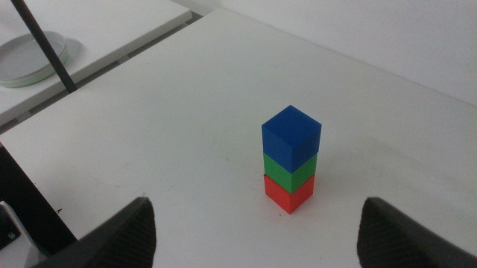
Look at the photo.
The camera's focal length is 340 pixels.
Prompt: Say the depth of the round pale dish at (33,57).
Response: Roughly 77.7 cm.

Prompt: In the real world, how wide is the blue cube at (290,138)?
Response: Roughly 7.1 cm.

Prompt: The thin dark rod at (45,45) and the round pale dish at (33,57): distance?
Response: Roughly 17.4 cm.

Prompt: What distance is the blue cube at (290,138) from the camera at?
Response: Roughly 37.8 cm.

